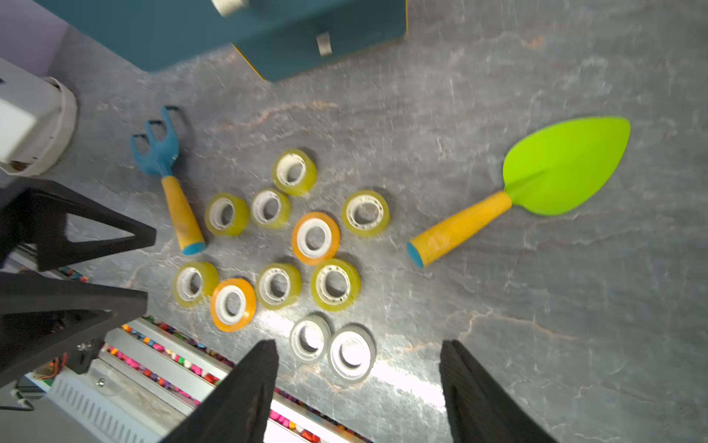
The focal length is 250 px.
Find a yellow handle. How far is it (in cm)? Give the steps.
Location: (443, 237)
Endpoints: (411, 257), (510, 198)
Apparent size = √((510 − 411)² + (257 − 198)²) = 115 px
Physical size ≈ 10.6 cm
Distance = focal length × physical size ÷ apparent size = 250 × 10.6 ÷ 115 = 23.0 cm
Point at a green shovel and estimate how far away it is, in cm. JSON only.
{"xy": [561, 163], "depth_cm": 22.8}
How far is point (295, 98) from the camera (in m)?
0.316
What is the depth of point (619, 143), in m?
0.214
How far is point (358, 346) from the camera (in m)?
0.245
